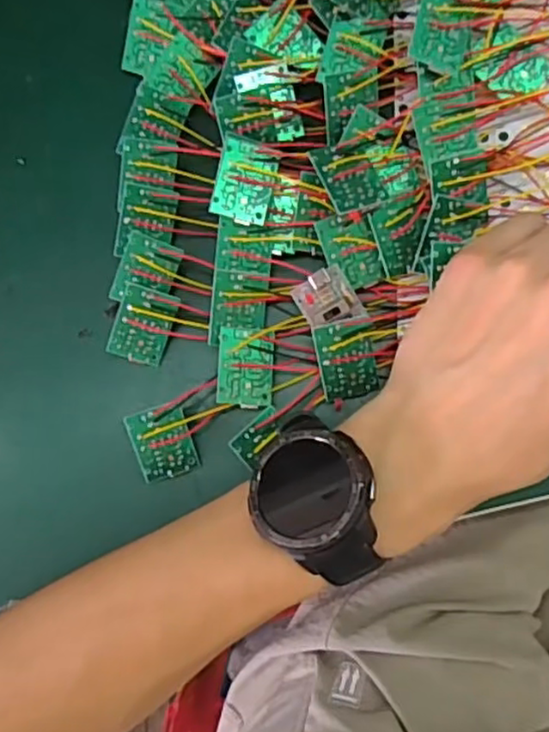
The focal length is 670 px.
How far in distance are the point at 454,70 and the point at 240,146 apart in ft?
0.334

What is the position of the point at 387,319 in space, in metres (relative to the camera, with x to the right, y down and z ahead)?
(0.052, -0.022, 0.312)

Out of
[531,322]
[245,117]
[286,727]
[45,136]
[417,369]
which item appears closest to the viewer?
[531,322]

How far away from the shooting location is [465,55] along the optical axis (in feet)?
1.007

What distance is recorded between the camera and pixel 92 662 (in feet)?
0.856

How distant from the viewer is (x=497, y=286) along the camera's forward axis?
0.818 feet

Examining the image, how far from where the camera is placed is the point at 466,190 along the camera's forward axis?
30.3cm

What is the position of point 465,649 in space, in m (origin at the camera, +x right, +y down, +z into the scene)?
(0.112, 0.166, 0.398)

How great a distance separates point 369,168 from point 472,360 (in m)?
0.105

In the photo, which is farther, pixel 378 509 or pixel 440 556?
pixel 440 556

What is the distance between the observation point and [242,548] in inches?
10.48

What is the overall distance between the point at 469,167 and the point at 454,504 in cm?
14.8

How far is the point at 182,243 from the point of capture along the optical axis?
336 millimetres

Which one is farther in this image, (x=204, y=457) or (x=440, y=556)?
(x=440, y=556)

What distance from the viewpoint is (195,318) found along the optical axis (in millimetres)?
326

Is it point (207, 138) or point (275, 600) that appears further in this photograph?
point (207, 138)

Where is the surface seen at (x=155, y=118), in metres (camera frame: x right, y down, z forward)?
(-0.058, -0.121, 0.328)

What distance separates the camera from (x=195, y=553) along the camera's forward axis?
268mm

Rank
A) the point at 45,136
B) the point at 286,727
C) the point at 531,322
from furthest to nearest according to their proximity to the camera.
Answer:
the point at 286,727, the point at 45,136, the point at 531,322

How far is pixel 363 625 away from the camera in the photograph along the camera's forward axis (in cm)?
41.5

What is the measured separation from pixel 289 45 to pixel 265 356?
0.493ft

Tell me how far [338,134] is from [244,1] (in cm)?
8.4
